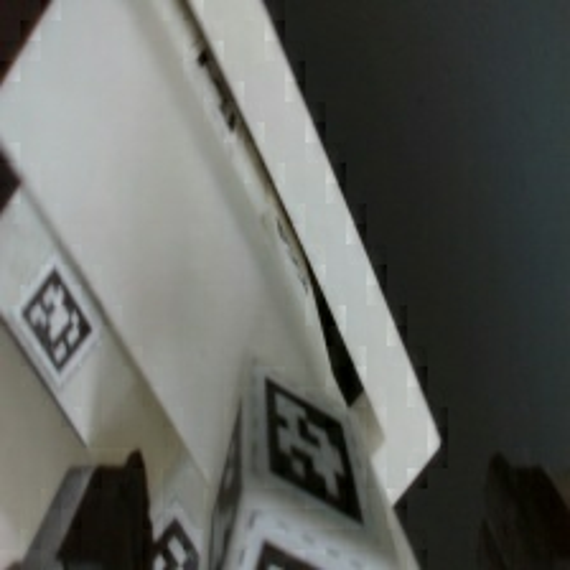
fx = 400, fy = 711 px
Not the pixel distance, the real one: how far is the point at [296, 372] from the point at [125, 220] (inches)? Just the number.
1.7
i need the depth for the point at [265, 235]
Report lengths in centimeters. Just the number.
10.7
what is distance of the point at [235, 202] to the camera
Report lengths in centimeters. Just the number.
9.1
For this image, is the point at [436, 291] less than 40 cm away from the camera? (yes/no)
Yes
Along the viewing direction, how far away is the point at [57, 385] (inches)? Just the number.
6.6
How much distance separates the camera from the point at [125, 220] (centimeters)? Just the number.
8.6
